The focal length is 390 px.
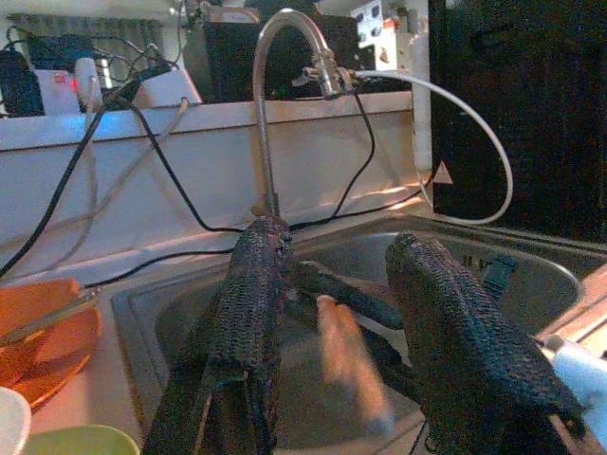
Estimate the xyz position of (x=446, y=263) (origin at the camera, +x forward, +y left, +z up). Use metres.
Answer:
(0.082, -0.030, -0.007)

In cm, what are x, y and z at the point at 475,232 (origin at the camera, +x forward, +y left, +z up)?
(61.5, -26.9, -0.4)

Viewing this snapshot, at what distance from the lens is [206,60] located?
666 millimetres

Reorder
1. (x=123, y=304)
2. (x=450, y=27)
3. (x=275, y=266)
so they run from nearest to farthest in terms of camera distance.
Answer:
(x=275, y=266)
(x=123, y=304)
(x=450, y=27)

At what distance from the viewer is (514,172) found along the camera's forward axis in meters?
0.578

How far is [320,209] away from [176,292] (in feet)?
1.080

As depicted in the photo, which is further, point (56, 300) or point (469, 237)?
point (469, 237)

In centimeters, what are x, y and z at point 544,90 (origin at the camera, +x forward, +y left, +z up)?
(51.5, -32.0, 19.0)

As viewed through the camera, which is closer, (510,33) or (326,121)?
(510,33)

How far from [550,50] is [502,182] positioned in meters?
0.188

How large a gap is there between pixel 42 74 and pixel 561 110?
0.694 metres

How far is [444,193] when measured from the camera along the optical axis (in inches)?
27.34

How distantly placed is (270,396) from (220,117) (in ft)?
1.884

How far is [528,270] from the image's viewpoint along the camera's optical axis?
51.6 centimetres

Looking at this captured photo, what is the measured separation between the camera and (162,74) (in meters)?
0.514

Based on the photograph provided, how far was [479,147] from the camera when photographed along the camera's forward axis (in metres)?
0.613

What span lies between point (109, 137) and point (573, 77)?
0.607 meters

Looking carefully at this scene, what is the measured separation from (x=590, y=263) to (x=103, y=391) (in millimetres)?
544

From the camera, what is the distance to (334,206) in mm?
758

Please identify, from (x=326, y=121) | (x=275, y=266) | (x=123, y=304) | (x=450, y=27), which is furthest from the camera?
(x=326, y=121)

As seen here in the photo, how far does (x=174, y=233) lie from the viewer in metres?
0.596

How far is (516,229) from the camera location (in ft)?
1.963

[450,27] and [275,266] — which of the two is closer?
[275,266]
